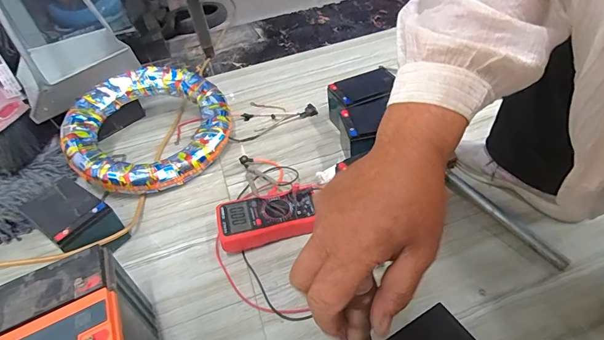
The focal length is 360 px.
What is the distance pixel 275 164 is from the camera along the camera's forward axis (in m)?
0.84

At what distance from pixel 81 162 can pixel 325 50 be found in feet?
2.76

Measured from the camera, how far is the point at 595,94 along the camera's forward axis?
0.830ft

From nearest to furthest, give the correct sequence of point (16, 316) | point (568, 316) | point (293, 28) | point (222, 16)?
point (16, 316) < point (568, 316) < point (293, 28) < point (222, 16)

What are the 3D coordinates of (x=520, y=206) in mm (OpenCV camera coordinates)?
(411, 69, 675)

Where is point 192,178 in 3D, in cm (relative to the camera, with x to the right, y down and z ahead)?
(-25.2, 1.9, 82.5)

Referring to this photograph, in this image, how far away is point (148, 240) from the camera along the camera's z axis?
2.354ft

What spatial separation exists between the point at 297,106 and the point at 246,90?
0.665ft

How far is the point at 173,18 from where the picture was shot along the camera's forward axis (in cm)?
189.0

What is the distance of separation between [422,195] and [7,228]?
876 mm

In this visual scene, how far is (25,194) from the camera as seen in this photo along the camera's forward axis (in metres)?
0.78

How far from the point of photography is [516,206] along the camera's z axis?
2.224 ft

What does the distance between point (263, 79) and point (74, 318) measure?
0.89m

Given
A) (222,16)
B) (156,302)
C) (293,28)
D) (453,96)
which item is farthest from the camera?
(222,16)

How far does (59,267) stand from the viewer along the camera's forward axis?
46.5 centimetres

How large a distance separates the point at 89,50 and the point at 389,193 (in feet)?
4.21

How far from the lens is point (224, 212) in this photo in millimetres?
672

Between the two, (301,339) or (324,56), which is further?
(324,56)

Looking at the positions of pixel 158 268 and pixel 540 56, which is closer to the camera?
pixel 540 56

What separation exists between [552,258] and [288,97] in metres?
0.75

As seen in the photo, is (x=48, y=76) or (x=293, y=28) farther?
(x=293, y=28)

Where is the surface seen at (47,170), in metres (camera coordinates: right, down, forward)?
(-0.620, 0.001, 0.872)

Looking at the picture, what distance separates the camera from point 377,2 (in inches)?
60.90
